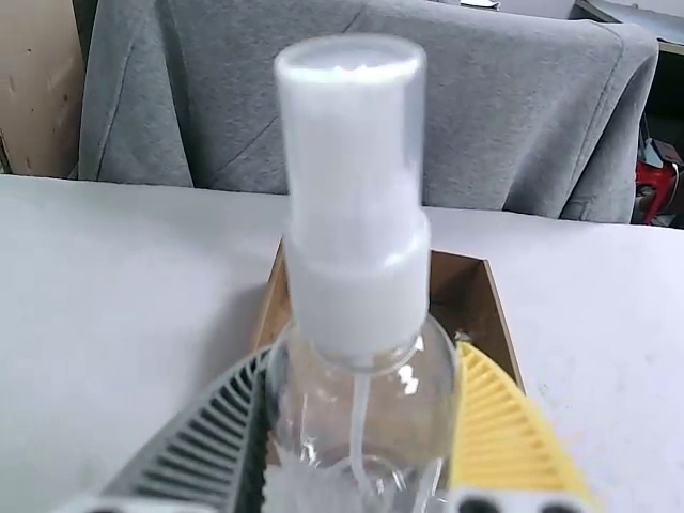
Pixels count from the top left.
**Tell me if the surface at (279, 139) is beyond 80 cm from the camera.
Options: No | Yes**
No

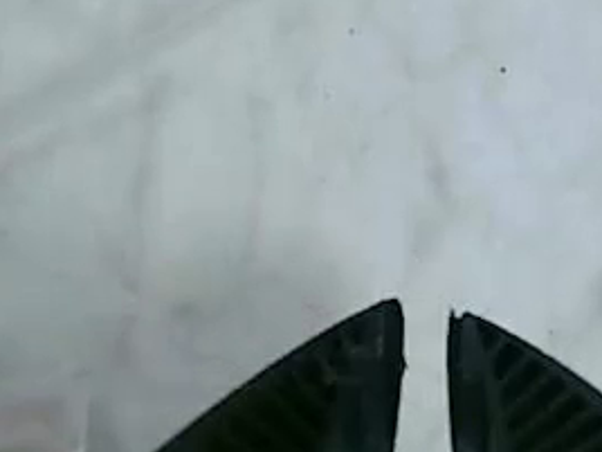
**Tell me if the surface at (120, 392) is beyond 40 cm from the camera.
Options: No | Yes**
No

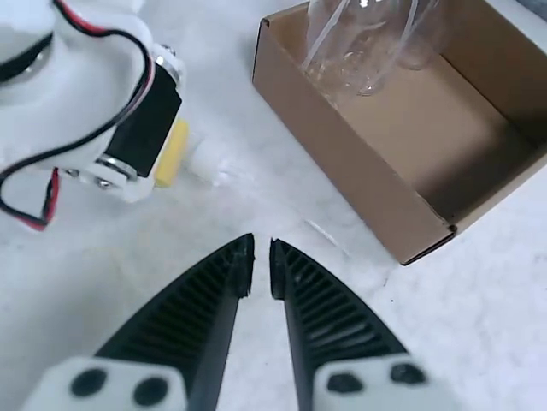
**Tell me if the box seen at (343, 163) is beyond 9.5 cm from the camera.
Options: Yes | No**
Yes

